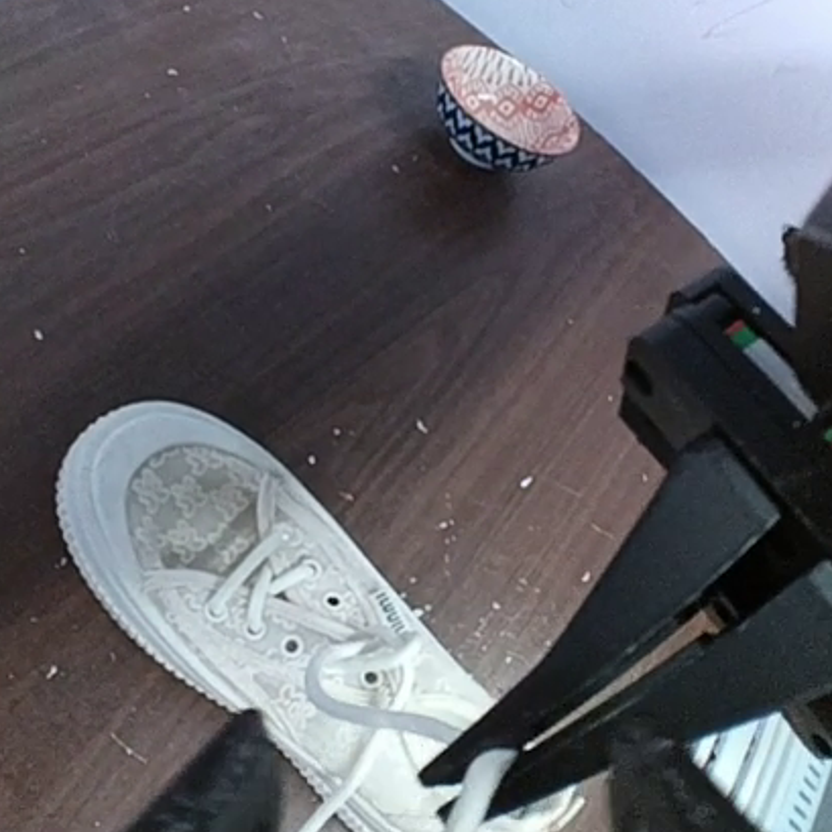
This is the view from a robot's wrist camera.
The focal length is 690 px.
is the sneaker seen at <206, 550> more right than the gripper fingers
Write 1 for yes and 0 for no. 0
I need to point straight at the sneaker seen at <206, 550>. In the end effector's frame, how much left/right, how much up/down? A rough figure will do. It's 9 centimetres left and 7 centimetres down.
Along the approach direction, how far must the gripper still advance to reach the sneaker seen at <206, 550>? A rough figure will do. 14 centimetres in the pointing direction.
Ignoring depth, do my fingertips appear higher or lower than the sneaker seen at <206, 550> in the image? The fingertips are lower in the image.
